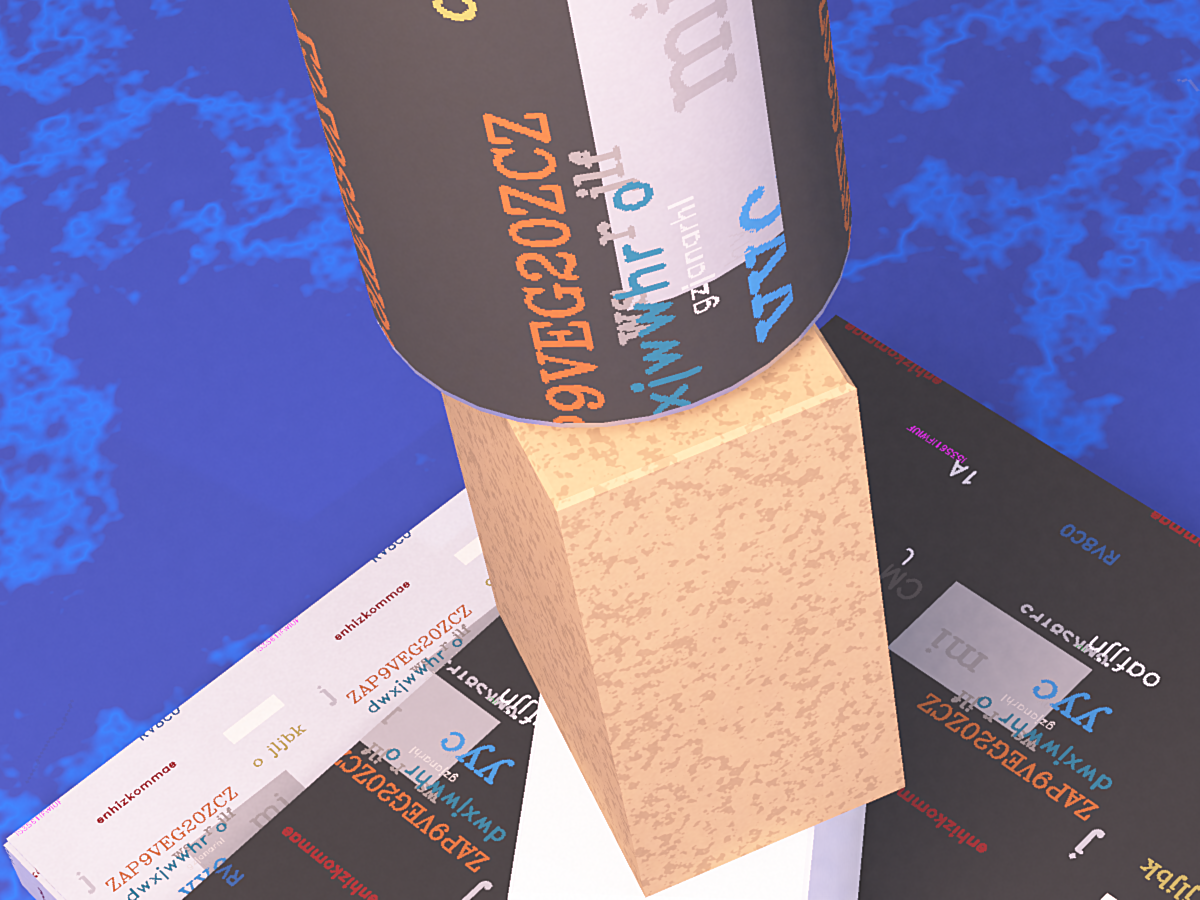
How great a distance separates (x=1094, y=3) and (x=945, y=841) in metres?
0.234

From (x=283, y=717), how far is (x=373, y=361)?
99 millimetres

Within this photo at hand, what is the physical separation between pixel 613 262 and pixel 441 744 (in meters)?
0.207

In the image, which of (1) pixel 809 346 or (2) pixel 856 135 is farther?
(2) pixel 856 135

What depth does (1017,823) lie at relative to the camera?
2.007 ft

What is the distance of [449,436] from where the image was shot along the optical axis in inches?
28.43

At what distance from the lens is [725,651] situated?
0.504 meters

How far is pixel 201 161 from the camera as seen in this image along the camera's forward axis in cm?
78.1

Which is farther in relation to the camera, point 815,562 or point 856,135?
point 856,135

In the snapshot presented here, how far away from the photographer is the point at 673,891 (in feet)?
1.773

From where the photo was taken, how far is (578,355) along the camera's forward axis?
1.509 ft

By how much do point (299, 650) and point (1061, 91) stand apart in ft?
0.678

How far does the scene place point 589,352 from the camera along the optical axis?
45.9 cm

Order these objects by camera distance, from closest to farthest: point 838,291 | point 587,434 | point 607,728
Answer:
1. point 587,434
2. point 607,728
3. point 838,291

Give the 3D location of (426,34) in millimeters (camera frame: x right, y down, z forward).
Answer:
(-20, -48, 420)

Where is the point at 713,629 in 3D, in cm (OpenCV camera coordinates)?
(1.6, 2.5, 50.0)

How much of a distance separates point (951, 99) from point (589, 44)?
353 millimetres

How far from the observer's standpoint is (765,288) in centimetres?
46.3

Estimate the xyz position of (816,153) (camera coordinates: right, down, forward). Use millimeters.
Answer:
(27, -37, 460)

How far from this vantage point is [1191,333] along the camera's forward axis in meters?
0.714

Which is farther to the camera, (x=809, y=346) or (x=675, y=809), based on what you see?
(x=675, y=809)

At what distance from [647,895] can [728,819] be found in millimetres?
18

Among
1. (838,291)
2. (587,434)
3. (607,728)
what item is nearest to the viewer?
(587,434)
